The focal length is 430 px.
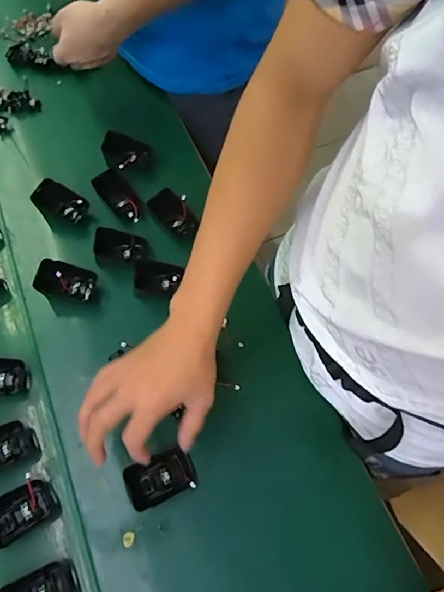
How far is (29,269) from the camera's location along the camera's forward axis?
0.569 metres

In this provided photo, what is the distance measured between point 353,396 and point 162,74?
0.520 meters

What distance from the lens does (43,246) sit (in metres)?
0.582

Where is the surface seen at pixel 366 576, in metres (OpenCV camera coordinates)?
(0.161, 0.312, 0.491)

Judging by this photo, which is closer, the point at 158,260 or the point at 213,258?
the point at 213,258

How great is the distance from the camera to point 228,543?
0.483m

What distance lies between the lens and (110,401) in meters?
0.386

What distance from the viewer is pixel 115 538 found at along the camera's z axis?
438 millimetres

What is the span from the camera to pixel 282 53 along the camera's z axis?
1.059ft

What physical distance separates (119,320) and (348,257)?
0.316 m

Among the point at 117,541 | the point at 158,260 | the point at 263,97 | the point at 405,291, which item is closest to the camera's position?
the point at 405,291

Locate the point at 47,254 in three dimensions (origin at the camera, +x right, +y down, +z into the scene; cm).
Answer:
(-23.8, -5.6, 58.2)

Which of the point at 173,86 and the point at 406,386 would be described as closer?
the point at 406,386

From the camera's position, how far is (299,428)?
51.9 centimetres

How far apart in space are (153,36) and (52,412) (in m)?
0.510

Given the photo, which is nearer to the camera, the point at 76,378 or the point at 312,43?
the point at 312,43

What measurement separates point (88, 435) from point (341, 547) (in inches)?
12.84

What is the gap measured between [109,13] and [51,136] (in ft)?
0.755

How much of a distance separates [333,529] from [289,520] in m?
0.052

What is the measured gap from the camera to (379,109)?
28.1cm

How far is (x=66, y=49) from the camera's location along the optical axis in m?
0.576

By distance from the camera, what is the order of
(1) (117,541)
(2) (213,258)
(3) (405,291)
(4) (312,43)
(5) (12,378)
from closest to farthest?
1. (3) (405,291)
2. (4) (312,43)
3. (2) (213,258)
4. (1) (117,541)
5. (5) (12,378)

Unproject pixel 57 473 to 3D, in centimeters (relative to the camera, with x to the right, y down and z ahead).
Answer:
(-17.6, 19.0, 46.4)
